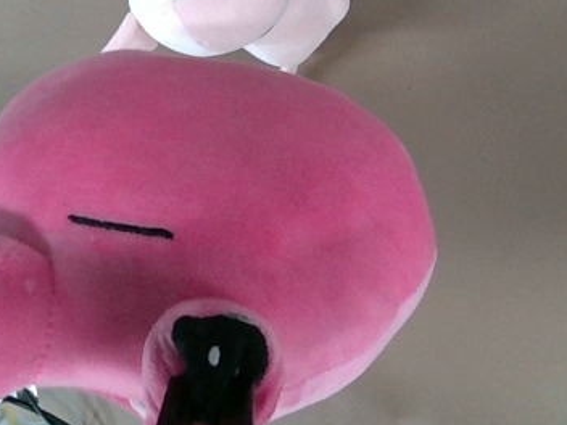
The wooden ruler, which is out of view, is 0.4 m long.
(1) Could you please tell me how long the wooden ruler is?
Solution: The wooden ruler is 0.4 m long.
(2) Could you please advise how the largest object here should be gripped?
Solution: Gently, with a light squeeze.
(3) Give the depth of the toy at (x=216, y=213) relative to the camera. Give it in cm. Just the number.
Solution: 18.2
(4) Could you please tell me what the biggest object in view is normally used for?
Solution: It is normally used for playing with or cuddling.
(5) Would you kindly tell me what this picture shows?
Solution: A large pink plush toy with a stitched black line lies on a plain brownish surface, with a paler pink-and-white plush partly visible above it and a dark gripper part at the bottom.
